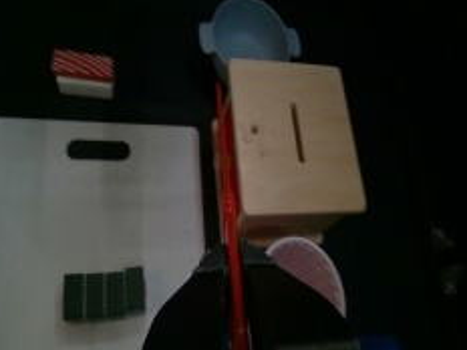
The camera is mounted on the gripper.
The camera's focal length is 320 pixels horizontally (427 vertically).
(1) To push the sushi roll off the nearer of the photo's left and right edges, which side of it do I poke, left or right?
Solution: right
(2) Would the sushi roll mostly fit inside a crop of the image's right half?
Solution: no
